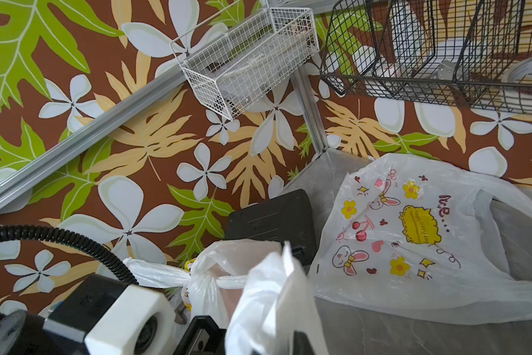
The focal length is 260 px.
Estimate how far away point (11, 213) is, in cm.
48.9
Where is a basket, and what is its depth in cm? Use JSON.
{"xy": [266, 64], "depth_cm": 51.1}
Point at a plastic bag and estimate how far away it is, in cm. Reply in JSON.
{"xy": [409, 232], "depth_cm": 53.1}
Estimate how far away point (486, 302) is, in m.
0.40
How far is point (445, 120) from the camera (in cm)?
51.8
